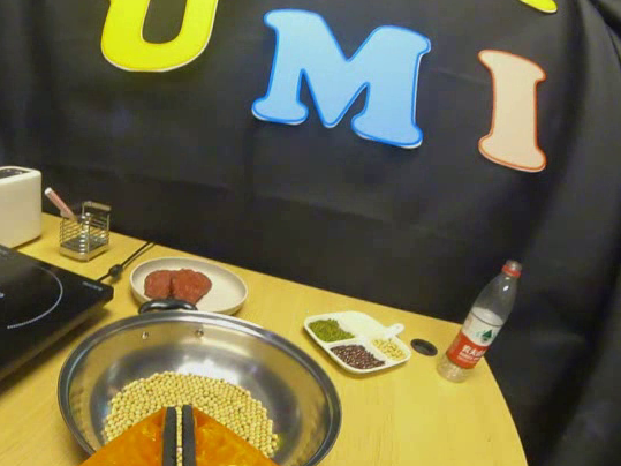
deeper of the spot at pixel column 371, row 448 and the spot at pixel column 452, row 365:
The spot at pixel column 452, row 365.
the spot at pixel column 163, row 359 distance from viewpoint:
0.377 m.
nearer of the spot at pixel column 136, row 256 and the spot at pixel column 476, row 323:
The spot at pixel column 476, row 323.
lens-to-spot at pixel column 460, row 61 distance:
0.708 m.
